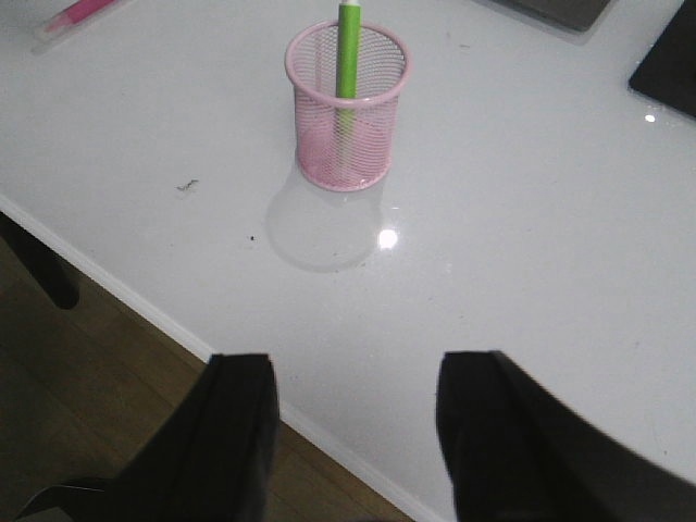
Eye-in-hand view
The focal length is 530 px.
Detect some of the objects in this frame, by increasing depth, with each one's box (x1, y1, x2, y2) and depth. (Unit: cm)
1. green pen: [336, 0, 361, 98], 38.2 cm
2. pink mesh pen holder: [285, 21, 410, 191], 39.4 cm

